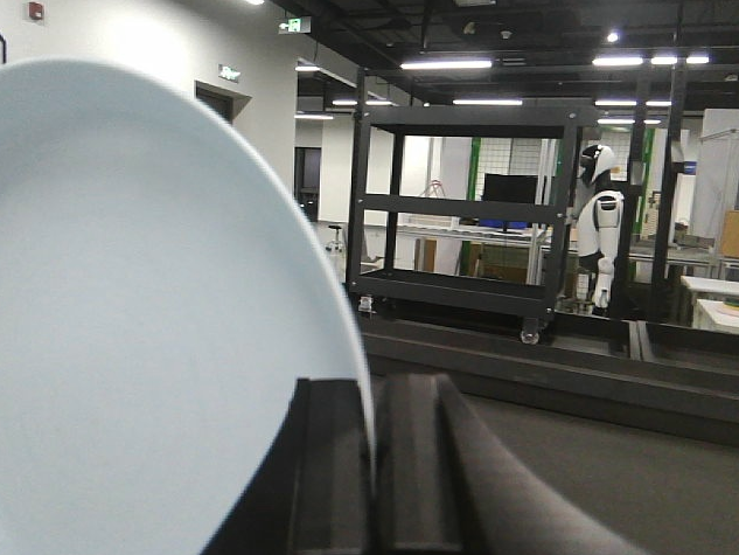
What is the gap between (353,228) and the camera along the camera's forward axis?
1.93 meters

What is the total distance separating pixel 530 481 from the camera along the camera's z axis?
0.267 feet

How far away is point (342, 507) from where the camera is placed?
77 mm

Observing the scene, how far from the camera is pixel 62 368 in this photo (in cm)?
16.4

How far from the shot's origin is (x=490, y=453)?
8.7 centimetres

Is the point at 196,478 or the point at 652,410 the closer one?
the point at 196,478

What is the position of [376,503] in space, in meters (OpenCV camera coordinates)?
(0.001, 0.031, 0.082)

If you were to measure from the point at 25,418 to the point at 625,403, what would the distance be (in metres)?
0.98

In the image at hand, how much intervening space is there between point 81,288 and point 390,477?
0.383ft

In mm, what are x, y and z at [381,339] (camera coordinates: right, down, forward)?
(23, 123, 1155)

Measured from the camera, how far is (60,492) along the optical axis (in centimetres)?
16.4

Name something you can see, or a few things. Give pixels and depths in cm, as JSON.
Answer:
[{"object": "black three-tier cart", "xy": [462, 209], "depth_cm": 172.4}, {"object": "dark table mat", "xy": [647, 464], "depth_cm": 84.8}, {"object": "pale blue-white plate", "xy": [145, 324], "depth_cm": 15.7}]

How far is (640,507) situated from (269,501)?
0.79 m

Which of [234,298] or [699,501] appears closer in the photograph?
[234,298]

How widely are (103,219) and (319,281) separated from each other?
0.236 ft

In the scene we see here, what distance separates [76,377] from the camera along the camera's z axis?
0.16 m

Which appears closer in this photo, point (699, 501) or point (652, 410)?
point (699, 501)

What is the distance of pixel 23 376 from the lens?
0.17 meters
